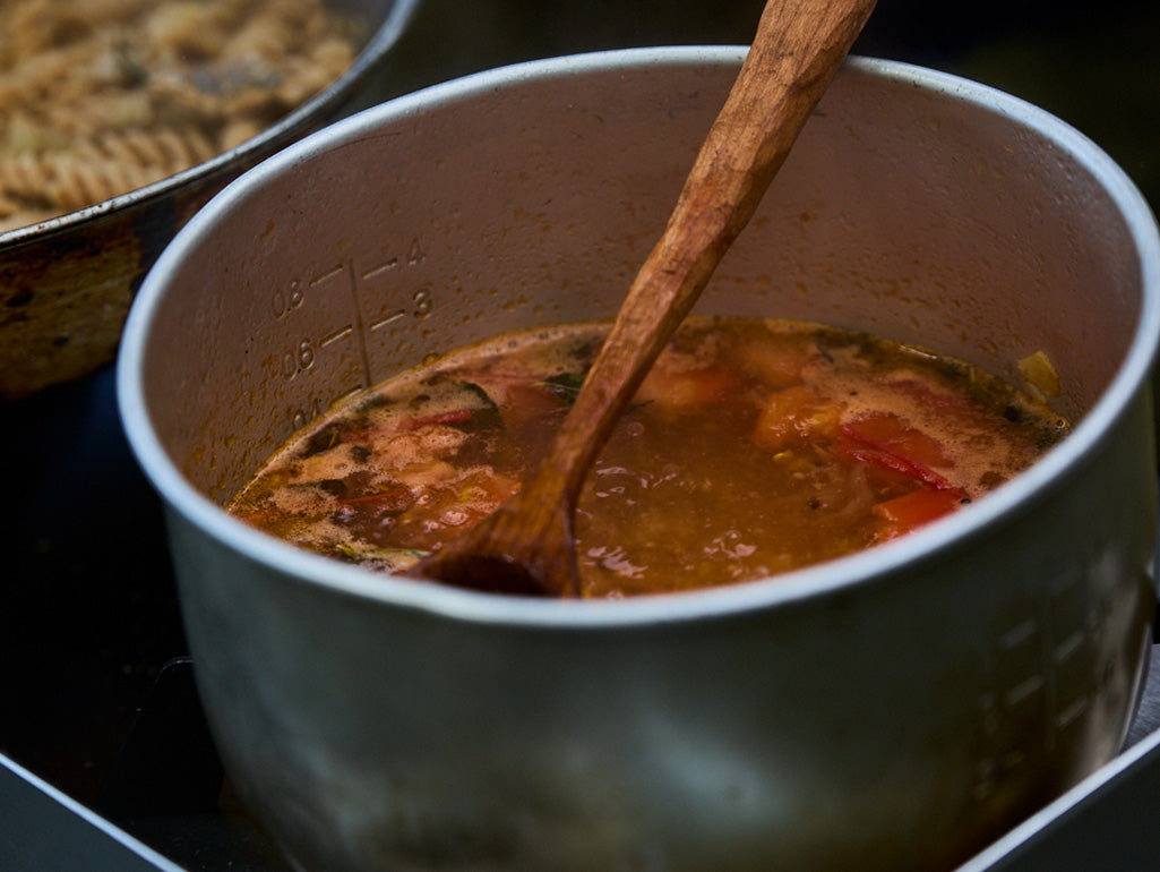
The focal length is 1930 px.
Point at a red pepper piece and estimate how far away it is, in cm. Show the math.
Location: (894, 449)
Edge pixels: (842, 425), (953, 488)
Apparent size = sqrt((953 - 842)^2 + (488 - 425)^2) = 128 px
True size: about 1.9 cm
Depth = focal length * true size / apparent size = 1930 * 1.9 / 128 = 28.6 cm
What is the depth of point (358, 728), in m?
0.21
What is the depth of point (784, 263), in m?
0.31
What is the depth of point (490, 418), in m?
0.30
